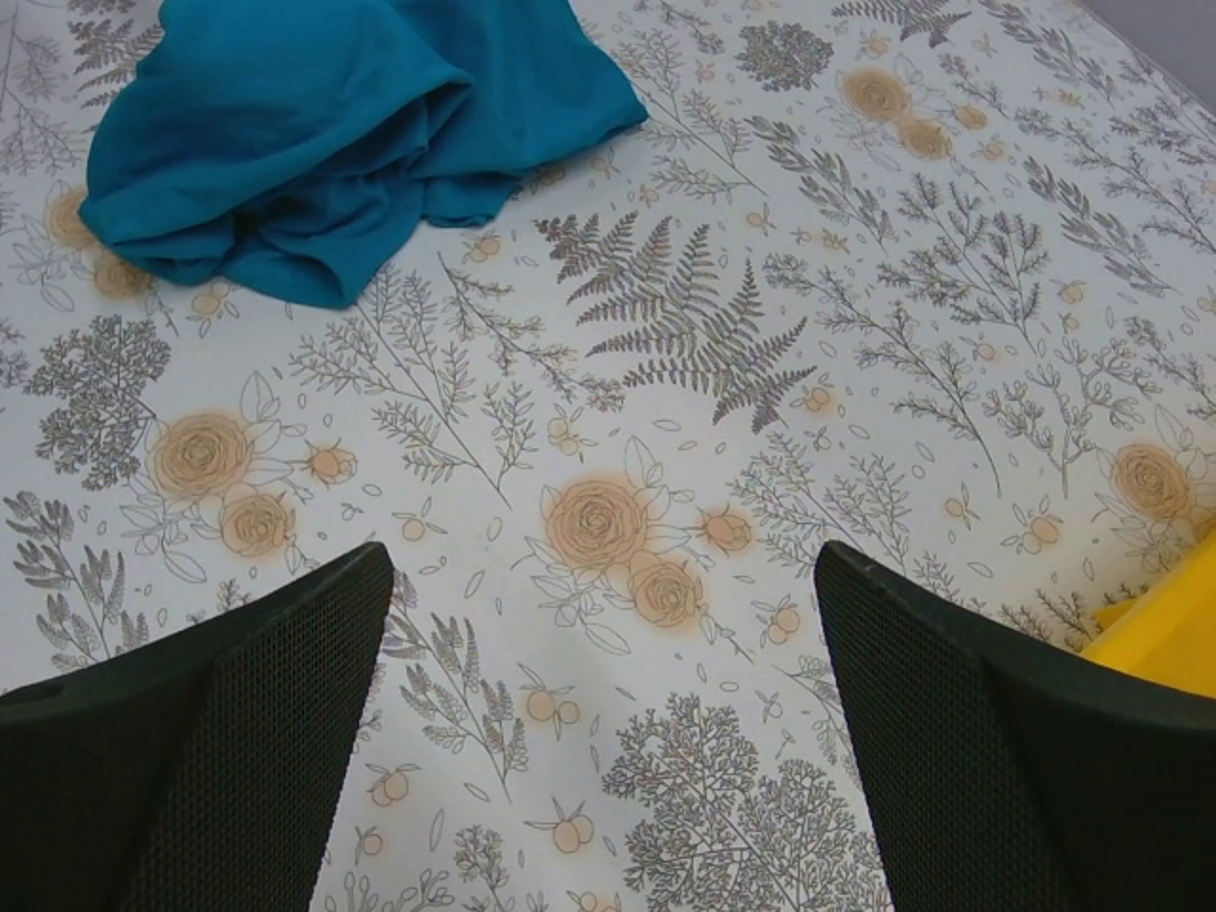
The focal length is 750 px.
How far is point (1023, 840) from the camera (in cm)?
7.5
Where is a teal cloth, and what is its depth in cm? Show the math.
Pixel: (285, 141)
Edge pixels: (90, 153), (576, 153)
Apparent span = 576 - 90 = 486 px
Physical span ≈ 21.3 cm
Depth = focal length × physical span / apparent span = 750 × 21.3 / 486 = 32.9 cm
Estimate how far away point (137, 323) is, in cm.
33.8
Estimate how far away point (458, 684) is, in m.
0.289
